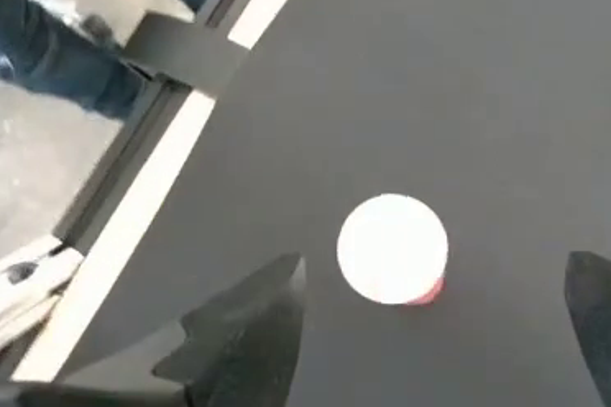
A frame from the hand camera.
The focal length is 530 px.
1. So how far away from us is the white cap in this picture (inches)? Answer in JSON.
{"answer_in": 5.2}
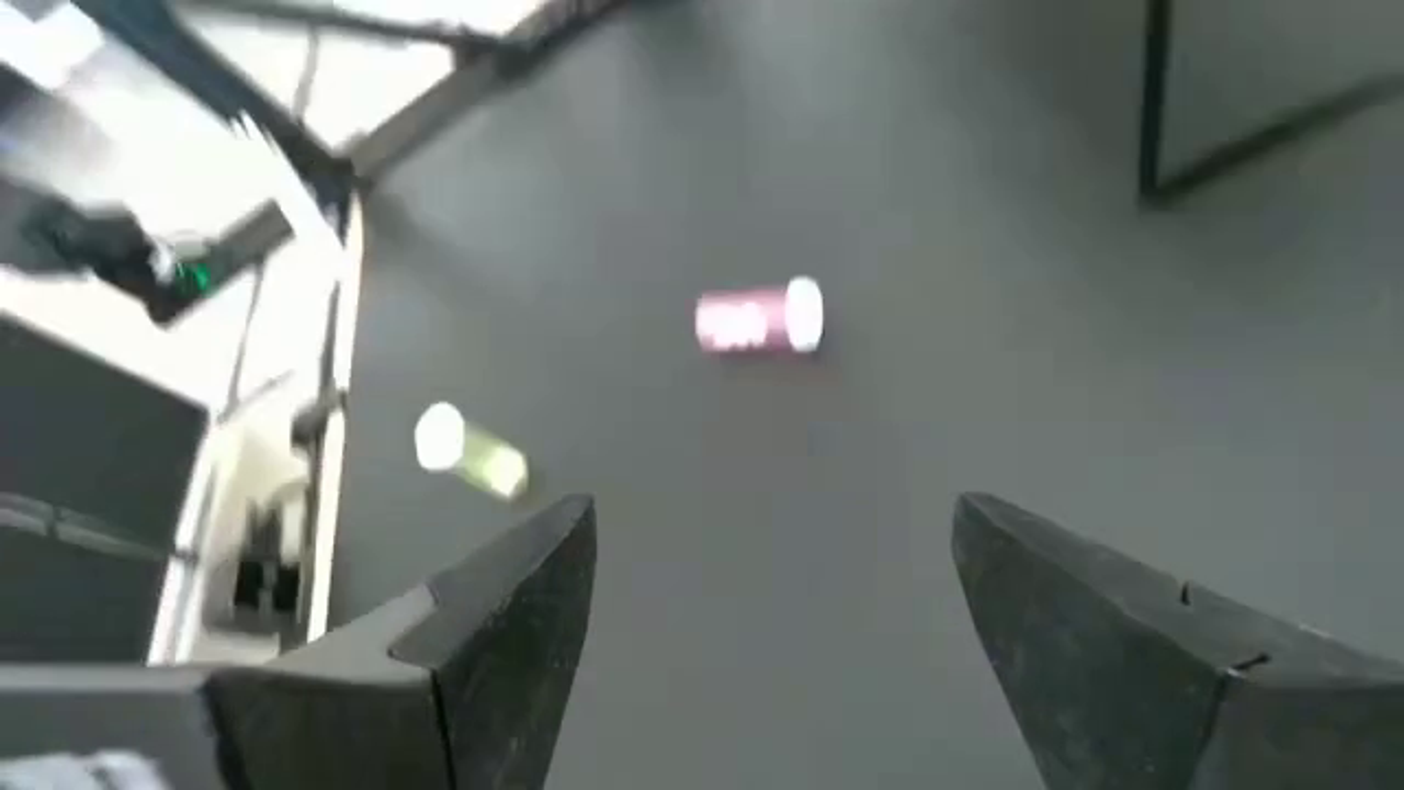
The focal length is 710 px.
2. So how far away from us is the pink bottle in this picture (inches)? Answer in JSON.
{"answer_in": 13.9}
